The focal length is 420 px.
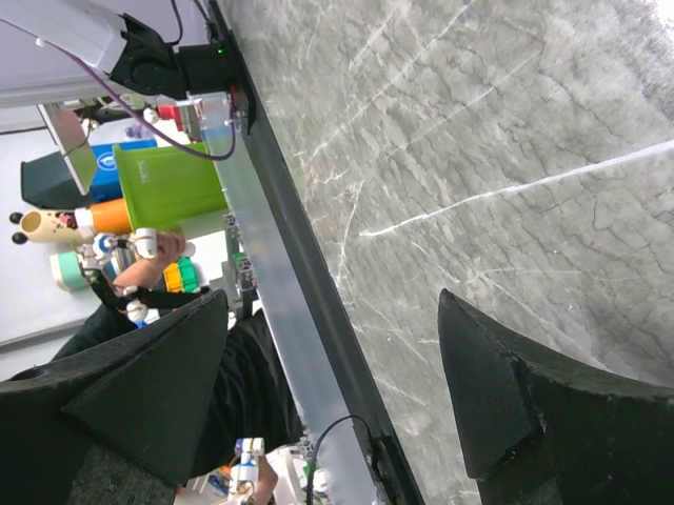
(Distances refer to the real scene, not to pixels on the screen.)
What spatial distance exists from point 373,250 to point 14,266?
2.980 metres

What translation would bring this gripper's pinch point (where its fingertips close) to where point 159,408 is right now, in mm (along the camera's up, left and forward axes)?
(-19, 38, -53)

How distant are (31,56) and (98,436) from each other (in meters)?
0.977

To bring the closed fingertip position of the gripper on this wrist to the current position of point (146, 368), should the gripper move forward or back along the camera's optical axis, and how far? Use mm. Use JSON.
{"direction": "back", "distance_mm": 59}

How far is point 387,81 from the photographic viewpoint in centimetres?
23.0

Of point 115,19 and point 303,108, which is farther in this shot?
point 115,19

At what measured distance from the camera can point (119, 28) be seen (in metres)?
0.467

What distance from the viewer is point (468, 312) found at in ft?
0.390

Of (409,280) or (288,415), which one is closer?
(409,280)

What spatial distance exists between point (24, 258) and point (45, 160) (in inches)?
24.22

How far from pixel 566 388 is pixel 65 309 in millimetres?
2994

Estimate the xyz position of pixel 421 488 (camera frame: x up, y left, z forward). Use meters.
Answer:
(-0.197, -0.063, 0.339)

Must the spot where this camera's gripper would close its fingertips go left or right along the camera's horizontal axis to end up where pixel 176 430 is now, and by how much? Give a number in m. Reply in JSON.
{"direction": "left", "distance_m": 0.038}

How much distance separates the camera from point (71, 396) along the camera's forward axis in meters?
0.066

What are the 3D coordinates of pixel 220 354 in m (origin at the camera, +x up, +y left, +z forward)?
(-0.036, 0.043, 0.143)

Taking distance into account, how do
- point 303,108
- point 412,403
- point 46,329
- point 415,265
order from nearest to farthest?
point 415,265
point 412,403
point 303,108
point 46,329

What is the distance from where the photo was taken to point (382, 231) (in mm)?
285

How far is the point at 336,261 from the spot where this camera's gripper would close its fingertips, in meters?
0.242

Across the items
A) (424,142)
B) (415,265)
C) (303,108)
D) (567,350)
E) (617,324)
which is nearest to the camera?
(617,324)

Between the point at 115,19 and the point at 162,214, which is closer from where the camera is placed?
the point at 115,19

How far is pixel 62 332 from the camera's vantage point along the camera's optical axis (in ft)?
8.015

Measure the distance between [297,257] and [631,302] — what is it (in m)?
0.405

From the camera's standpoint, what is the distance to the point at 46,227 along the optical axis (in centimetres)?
252.0

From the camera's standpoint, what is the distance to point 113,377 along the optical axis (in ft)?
0.256

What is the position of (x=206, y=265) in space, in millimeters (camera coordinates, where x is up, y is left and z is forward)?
(-88, 790, 2360)

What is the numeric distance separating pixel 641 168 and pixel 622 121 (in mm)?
15

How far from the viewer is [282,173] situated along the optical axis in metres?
0.480
